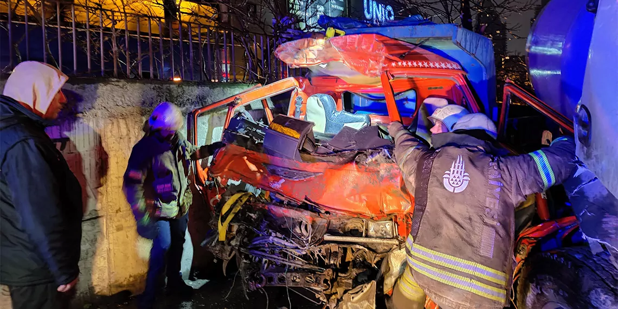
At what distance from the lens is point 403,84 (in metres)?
4.00

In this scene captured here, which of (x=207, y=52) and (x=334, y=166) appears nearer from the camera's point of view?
(x=334, y=166)

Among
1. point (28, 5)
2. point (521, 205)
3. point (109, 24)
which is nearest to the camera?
point (521, 205)

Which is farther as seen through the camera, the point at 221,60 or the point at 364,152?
the point at 221,60

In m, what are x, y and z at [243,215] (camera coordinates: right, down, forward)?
(-0.67, 0.63, 3.63)

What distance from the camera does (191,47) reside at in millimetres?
4977

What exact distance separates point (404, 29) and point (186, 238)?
381 centimetres

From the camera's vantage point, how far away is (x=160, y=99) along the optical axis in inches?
173

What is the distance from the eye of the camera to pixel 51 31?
22.0 ft

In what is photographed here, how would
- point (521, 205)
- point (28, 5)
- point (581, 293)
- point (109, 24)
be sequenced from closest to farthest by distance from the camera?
1. point (581, 293)
2. point (521, 205)
3. point (28, 5)
4. point (109, 24)

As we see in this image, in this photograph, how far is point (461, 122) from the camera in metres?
2.57

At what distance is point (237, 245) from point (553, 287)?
256 cm

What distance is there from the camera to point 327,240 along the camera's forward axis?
3.14 metres

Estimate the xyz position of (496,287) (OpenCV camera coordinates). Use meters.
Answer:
(1.13, 0.80, 2.13)

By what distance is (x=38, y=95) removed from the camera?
8.86ft

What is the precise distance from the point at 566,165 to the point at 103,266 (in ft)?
14.5

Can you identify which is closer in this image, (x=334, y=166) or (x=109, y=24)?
(x=334, y=166)

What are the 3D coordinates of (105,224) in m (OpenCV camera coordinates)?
(-2.28, 0.78, 3.96)

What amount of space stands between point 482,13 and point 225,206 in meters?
11.0

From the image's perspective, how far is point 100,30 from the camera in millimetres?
4066

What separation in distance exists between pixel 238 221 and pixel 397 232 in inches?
61.5

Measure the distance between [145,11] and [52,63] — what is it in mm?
8162

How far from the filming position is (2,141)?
2.41 meters
